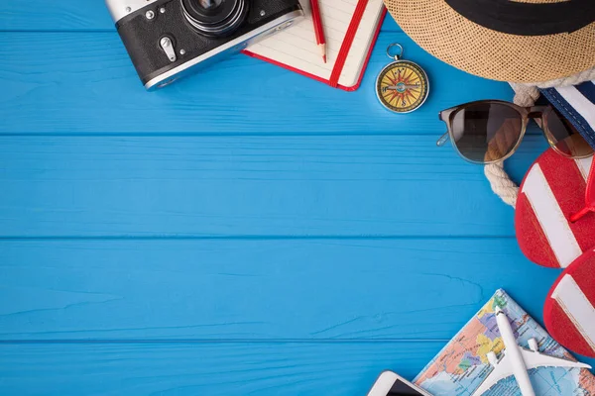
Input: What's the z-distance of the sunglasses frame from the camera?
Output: 0.755 meters
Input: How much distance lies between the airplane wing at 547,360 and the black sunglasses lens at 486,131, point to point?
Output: 0.202 meters
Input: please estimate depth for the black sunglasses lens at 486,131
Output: 0.757 meters
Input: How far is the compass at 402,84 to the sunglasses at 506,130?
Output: 0.096 meters
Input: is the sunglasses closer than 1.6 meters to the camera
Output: Yep
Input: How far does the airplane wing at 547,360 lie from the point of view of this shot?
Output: 0.771 meters
